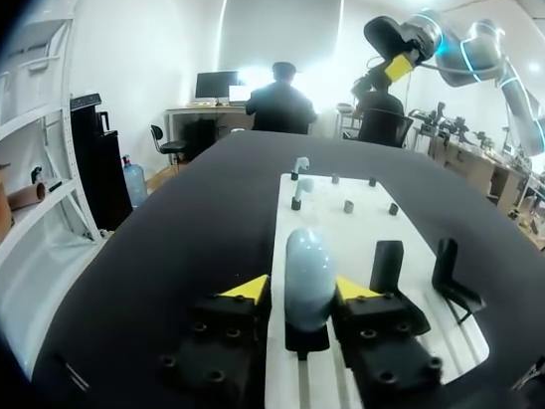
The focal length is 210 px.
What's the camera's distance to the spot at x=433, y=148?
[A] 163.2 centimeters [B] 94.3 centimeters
A
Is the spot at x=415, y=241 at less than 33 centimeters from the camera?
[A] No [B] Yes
B
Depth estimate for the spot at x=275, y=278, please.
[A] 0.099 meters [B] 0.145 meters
B
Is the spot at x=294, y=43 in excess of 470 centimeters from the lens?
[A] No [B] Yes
A
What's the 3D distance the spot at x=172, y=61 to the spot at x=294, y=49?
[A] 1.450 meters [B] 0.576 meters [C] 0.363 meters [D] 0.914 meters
A
